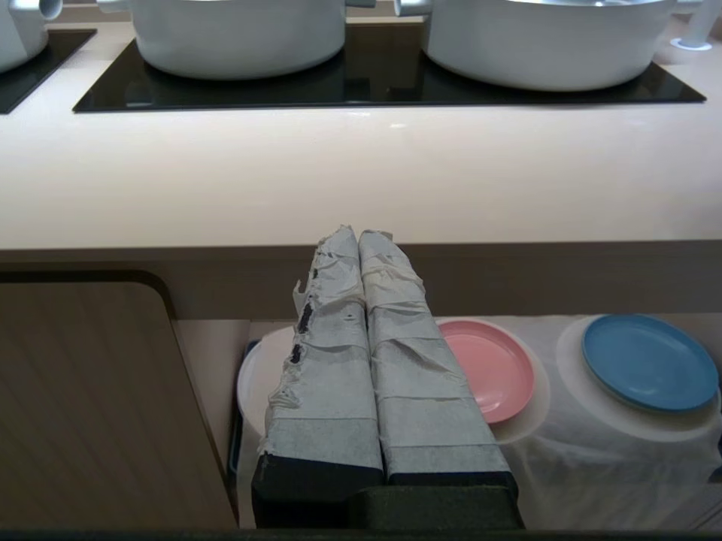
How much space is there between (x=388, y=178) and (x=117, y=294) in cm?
27.9

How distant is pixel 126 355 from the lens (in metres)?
0.484

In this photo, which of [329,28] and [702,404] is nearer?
[329,28]

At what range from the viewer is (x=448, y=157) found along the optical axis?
530 millimetres

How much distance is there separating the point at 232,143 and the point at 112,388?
0.306 meters

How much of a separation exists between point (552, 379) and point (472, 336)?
5.63 inches

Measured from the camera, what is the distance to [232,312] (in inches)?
18.37

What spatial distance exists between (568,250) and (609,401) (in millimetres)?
490

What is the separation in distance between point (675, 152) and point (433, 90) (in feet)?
0.941

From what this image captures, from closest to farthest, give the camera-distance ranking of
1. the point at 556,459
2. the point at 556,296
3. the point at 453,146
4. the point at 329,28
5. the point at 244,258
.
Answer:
the point at 244,258
the point at 556,296
the point at 453,146
the point at 329,28
the point at 556,459

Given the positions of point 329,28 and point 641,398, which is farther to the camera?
point 641,398

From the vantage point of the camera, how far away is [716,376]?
2.667 feet

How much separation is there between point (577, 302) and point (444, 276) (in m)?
0.138

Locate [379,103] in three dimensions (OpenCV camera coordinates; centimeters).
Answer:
(2.1, -21.2, 62.8)

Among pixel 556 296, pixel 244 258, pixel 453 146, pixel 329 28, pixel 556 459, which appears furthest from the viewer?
pixel 556 459

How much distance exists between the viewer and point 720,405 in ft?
2.663

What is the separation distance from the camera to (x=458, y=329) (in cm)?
87.5

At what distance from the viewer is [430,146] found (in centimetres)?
54.6

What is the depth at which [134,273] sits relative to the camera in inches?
16.37

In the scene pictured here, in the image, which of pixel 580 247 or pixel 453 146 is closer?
pixel 580 247

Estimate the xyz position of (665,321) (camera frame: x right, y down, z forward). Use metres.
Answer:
(0.524, 0.090, 0.898)

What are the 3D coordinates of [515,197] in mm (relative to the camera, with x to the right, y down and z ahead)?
(143, -68, 475)

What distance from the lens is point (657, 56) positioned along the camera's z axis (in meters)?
0.786
